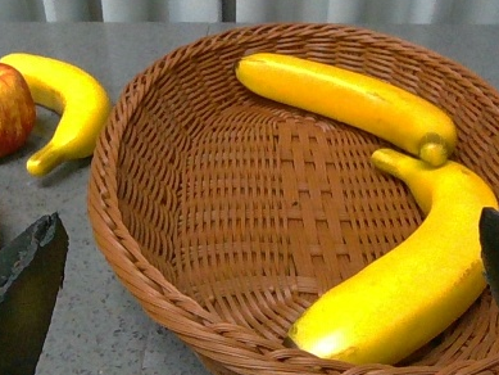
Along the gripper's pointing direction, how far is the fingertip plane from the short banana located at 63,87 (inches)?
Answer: about 11.9 inches
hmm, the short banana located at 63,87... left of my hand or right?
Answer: left
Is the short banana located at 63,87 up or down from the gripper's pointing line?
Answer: down
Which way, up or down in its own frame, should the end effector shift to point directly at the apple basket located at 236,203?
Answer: down
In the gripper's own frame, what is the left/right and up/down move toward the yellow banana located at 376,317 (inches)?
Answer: 2.3 inches to the right / 4.3 inches down
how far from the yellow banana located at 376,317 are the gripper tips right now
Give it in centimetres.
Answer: about 14.0 centimetres
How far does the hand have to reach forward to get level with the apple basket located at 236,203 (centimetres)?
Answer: about 17.9 centimetres
